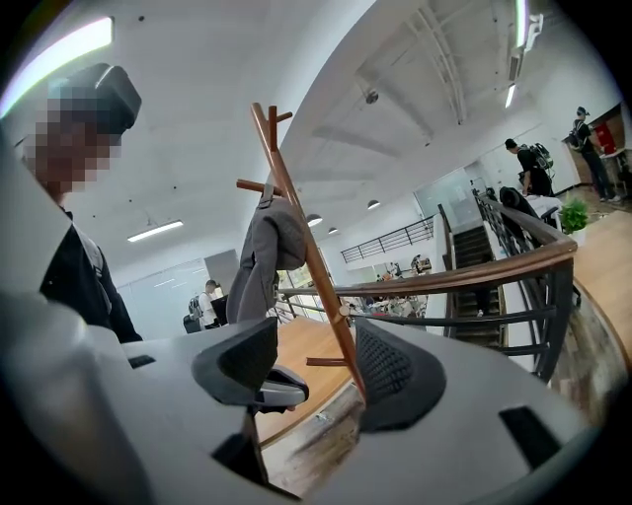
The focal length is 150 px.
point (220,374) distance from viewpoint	4 centimeters
